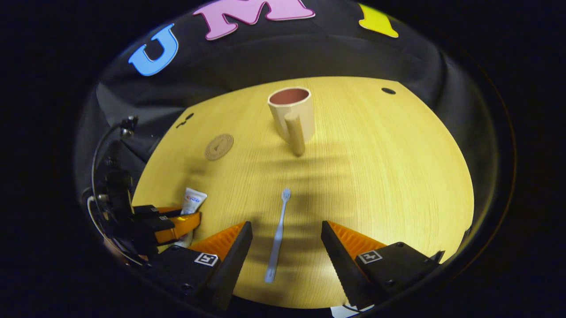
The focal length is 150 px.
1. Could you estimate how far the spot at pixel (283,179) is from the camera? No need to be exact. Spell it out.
Twenty-five centimetres
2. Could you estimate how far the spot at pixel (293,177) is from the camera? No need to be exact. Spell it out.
Twenty-four centimetres
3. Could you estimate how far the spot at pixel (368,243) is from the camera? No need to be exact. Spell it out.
Eight centimetres
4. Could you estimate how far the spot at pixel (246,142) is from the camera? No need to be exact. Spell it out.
Thirty-three centimetres
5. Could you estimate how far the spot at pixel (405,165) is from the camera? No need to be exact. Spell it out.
Twenty centimetres
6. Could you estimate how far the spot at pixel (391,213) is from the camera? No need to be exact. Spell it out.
Sixteen centimetres
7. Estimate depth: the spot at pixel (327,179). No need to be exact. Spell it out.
Twenty-three centimetres
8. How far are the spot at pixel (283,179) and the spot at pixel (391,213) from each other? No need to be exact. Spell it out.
Twenty centimetres
